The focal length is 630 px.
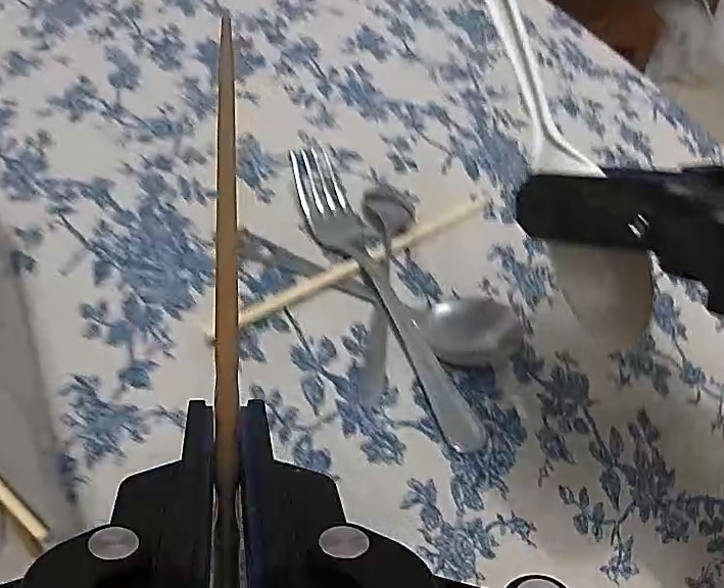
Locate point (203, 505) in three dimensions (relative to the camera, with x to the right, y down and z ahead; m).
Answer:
(-0.023, 0.032, 0.089)

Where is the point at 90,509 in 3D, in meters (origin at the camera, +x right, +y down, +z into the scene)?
(-0.105, 0.089, 0.225)

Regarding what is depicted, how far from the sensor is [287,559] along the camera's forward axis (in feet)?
0.266

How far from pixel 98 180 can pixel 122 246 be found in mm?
56

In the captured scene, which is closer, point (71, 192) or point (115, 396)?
point (115, 396)

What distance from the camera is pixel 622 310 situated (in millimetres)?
171

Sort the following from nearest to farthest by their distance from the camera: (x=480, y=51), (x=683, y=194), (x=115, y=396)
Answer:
(x=683, y=194) → (x=115, y=396) → (x=480, y=51)

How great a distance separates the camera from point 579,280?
0.563 feet

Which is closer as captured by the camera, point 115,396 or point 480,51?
point 115,396

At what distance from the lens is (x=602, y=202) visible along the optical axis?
15.0 cm

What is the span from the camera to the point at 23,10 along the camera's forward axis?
454 millimetres

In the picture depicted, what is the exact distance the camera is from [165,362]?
10.75 inches

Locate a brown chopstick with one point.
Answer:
(226, 223)

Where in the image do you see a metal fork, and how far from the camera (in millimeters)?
(417, 350), 299 millimeters

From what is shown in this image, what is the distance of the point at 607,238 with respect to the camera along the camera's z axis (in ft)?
0.500

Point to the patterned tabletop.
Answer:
(688, 489)

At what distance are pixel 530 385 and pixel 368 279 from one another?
3.88 inches

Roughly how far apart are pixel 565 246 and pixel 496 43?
39.9 cm

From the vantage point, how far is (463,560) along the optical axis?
241 mm

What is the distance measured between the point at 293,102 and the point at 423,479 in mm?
263
